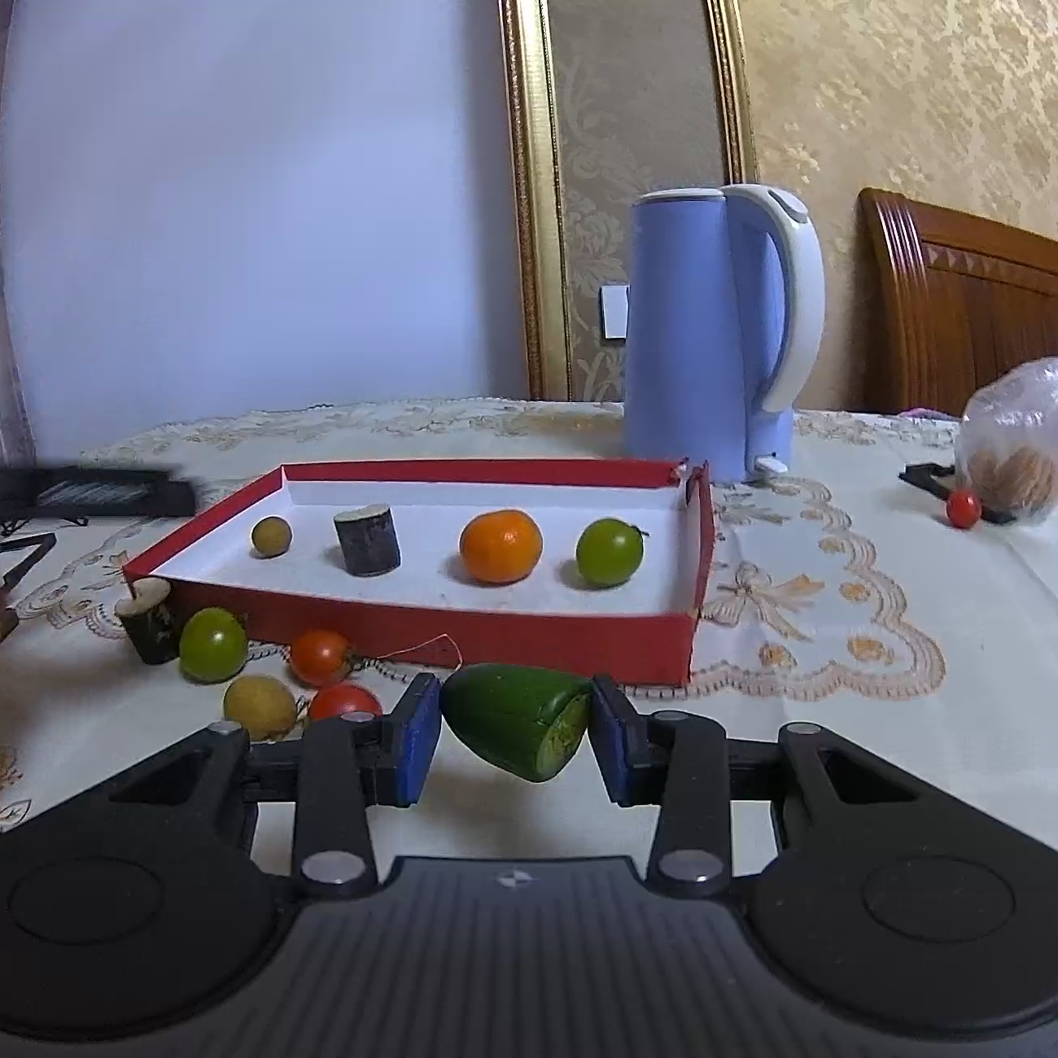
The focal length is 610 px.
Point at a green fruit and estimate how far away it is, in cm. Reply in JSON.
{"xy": [608, 552], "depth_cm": 30.2}
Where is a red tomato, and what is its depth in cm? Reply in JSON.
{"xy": [964, 509], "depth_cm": 33.8}
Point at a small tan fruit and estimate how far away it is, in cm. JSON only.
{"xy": [270, 535], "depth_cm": 37.1}
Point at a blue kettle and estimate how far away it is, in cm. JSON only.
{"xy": [716, 334], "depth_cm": 41.2}
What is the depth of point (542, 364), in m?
0.96
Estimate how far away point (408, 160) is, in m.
0.92
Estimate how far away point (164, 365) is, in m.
1.07
